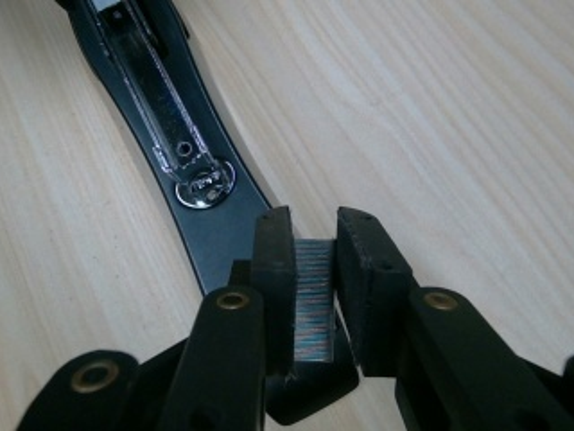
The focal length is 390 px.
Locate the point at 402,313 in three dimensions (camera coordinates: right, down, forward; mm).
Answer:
(21, 18, 72)

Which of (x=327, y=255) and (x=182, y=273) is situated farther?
(x=182, y=273)

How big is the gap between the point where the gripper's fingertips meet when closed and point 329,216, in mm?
73

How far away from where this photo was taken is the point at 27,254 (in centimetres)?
18.7

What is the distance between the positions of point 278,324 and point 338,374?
0.323 ft

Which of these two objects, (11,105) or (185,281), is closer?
(185,281)

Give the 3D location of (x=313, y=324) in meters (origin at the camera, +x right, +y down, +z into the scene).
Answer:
(0.006, 0.025, 0.091)

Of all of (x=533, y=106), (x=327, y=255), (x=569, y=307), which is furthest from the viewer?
(x=533, y=106)

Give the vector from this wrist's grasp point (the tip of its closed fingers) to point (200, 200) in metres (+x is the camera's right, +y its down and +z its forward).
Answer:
(-0.045, -0.013, 0.060)

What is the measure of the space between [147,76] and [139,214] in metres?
0.066

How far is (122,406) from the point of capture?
50 mm

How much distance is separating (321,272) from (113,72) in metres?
0.159

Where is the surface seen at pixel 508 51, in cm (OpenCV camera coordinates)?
(11.2, -8.3, 19.8)

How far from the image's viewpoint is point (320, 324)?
0.302ft

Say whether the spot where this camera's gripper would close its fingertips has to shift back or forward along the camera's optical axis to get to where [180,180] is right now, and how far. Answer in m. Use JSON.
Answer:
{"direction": "forward", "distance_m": 0.062}

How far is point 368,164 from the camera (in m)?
0.188

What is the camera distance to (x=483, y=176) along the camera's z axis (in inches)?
7.27

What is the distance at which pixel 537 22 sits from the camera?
201mm

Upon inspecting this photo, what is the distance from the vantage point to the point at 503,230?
17.9cm

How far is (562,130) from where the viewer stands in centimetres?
18.8

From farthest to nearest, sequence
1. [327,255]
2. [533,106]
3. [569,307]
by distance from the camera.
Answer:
1. [533,106]
2. [569,307]
3. [327,255]

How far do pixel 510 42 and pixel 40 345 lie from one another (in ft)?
0.895

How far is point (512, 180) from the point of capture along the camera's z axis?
184mm

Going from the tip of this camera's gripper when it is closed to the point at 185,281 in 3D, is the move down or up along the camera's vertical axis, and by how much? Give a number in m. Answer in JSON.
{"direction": "down", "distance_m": 0.024}

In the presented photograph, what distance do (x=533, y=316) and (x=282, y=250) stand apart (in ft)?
0.482

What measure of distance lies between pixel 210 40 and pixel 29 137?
10.8 cm

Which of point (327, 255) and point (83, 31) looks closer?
point (327, 255)
